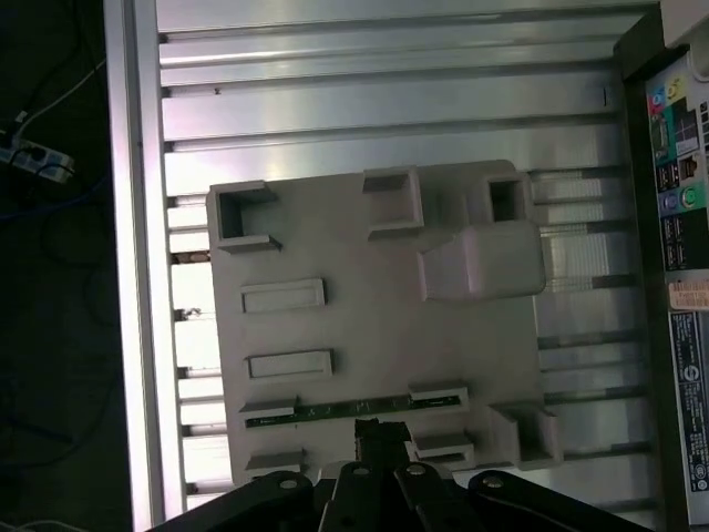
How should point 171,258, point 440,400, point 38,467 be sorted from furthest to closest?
1. point 38,467
2. point 171,258
3. point 440,400

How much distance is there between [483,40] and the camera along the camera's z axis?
0.318 meters

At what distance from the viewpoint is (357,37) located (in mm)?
316

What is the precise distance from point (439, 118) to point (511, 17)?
0.094 m

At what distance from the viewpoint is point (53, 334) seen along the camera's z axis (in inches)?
43.99

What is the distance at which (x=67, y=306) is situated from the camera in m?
1.122

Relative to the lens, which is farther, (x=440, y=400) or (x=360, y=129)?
(x=360, y=129)

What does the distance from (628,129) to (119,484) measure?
129.7cm

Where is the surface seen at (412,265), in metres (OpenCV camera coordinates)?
(0.041, -0.005, 0.302)

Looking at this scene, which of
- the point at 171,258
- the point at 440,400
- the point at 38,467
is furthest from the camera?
the point at 38,467

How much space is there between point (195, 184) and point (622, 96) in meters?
0.307

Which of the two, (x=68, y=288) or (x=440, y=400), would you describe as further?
(x=68, y=288)

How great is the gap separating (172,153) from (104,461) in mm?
1103

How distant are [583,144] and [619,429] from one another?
0.206 m

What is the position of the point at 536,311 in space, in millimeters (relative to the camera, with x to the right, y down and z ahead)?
(130, 28, 310)

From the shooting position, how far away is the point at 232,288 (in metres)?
0.299

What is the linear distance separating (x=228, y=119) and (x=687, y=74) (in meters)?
0.296

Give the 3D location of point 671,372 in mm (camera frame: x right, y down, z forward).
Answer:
(215, 68, 293)

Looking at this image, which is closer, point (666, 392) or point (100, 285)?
point (666, 392)

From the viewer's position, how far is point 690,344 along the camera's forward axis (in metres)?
0.293

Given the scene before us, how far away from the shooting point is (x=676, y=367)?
293 mm

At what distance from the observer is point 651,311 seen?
0.965 feet

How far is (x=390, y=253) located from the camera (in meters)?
0.302
